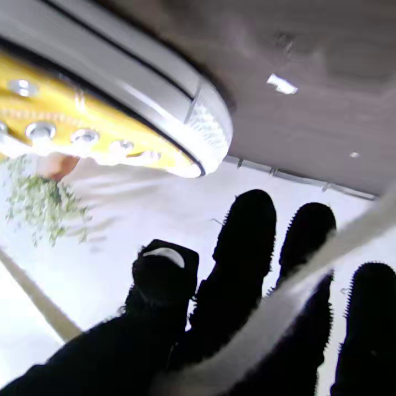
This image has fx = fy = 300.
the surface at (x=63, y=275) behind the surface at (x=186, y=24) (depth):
38 centimetres
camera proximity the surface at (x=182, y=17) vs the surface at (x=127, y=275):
the surface at (x=182, y=17)
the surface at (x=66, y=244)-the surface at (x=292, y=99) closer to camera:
the surface at (x=292, y=99)
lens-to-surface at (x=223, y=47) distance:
10 centimetres
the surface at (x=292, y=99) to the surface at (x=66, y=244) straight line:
44 centimetres
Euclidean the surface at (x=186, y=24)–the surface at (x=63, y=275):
47 centimetres
